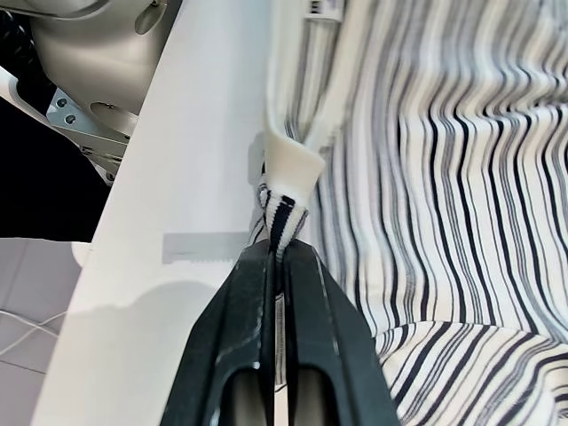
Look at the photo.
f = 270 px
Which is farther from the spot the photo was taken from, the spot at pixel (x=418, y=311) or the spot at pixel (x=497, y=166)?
the spot at pixel (x=497, y=166)
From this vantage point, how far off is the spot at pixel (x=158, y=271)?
approx. 145mm
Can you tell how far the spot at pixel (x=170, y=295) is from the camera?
approx. 143mm
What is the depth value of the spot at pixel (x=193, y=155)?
approx. 155mm
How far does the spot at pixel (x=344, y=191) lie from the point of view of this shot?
approx. 134mm
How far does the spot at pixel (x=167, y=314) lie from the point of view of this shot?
approx. 142mm
